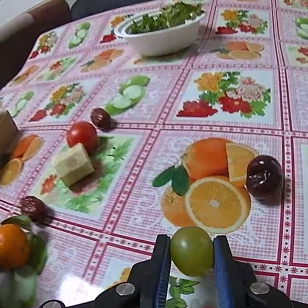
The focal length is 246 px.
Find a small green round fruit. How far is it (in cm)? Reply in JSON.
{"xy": [192, 254], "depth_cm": 11.3}
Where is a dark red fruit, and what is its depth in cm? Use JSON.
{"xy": [263, 178], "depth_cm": 15.3}
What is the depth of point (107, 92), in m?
0.304
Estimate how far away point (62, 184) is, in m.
0.210
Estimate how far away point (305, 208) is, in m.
0.156
